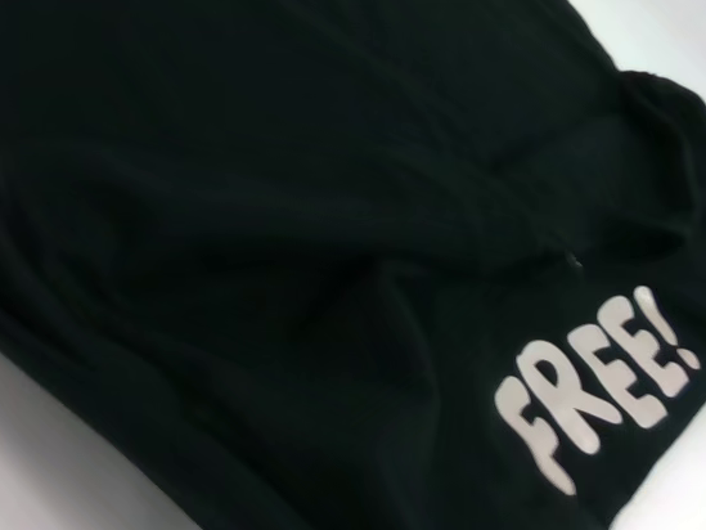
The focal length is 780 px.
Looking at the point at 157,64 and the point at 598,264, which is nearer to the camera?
the point at 157,64

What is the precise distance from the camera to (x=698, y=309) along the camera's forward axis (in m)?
0.421

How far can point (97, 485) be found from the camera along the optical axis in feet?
0.684

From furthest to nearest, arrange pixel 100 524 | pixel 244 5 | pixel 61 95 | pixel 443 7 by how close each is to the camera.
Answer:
pixel 443 7
pixel 244 5
pixel 61 95
pixel 100 524

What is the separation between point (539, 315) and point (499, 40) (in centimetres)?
18.6

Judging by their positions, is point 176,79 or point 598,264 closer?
point 176,79

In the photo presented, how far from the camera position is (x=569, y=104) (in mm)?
463

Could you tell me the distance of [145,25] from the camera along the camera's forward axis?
304 millimetres

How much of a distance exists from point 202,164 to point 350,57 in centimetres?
11.8

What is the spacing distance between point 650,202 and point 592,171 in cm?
4.5

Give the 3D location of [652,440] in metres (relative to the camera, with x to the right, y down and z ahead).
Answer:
(0.130, 0.076, 0.345)

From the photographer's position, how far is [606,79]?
1.647 ft

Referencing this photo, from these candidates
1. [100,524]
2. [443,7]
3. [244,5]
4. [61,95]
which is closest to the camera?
[100,524]

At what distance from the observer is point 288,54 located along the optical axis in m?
0.344

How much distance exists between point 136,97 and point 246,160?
45 mm

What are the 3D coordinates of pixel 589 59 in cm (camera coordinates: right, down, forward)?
(14.9, -13.0, 50.3)

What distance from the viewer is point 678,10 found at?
0.742 meters

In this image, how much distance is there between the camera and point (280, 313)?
0.885 ft

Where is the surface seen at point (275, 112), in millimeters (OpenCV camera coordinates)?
(-31, -62, 320)

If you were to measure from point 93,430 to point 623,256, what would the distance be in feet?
0.958

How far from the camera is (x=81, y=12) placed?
0.289m

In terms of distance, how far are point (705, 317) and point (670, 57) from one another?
323mm

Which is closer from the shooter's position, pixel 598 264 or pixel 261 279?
pixel 261 279
